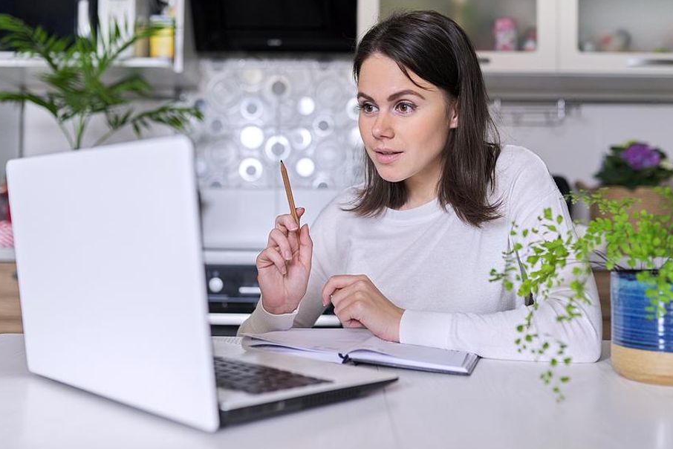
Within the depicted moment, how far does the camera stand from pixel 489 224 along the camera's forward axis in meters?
1.48

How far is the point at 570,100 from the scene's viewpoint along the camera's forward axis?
2823 mm

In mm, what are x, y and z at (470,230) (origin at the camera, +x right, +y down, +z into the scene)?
(271, 11, 1495)

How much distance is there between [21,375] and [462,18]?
2147mm

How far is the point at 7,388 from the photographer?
0.82 meters

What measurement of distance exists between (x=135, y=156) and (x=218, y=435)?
0.25 metres

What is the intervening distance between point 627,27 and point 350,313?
77.8 inches

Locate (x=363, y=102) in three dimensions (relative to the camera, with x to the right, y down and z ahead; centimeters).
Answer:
(5, -24, 147)

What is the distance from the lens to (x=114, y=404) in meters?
0.75

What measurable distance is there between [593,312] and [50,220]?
755mm

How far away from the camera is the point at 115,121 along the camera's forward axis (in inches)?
101

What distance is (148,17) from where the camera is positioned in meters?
2.66

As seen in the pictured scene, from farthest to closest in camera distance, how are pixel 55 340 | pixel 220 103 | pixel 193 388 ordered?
pixel 220 103 → pixel 55 340 → pixel 193 388

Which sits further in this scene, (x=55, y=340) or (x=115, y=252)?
(x=55, y=340)

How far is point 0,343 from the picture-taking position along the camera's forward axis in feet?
3.66

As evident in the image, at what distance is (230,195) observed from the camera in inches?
114

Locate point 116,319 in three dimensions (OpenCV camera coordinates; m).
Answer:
(-0.20, 0.08, 0.67)

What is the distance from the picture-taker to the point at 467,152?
1.52m

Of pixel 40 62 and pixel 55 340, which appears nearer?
pixel 55 340

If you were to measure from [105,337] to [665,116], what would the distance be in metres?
2.62

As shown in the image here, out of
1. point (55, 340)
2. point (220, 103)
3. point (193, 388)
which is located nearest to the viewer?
point (193, 388)

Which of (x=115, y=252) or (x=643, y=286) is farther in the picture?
(x=643, y=286)

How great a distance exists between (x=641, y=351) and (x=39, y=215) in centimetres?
69
